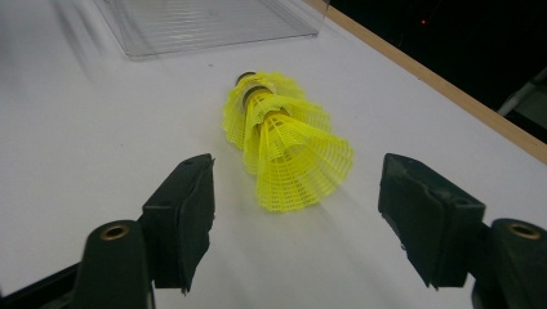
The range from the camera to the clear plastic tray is 270 mm.
